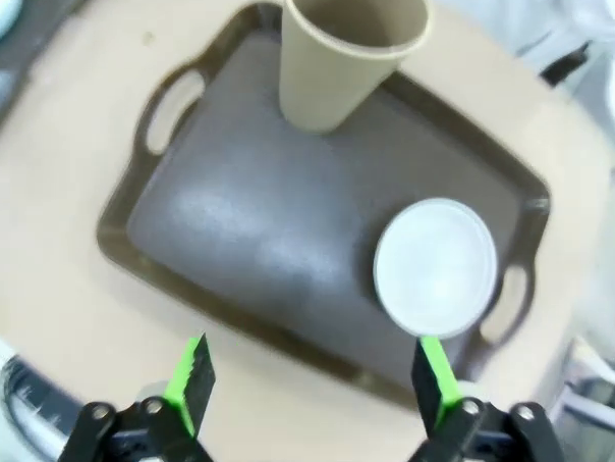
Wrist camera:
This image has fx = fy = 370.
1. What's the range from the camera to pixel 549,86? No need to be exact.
14 inches.
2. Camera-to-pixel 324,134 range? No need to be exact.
13 inches.
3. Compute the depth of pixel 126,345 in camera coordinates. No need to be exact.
13 inches.
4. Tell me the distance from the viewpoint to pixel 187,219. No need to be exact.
13 inches.
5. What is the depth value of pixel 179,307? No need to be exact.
13 inches.
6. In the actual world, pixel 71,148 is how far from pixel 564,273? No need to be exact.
21 inches.
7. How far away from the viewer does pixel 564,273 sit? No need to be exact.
13 inches.
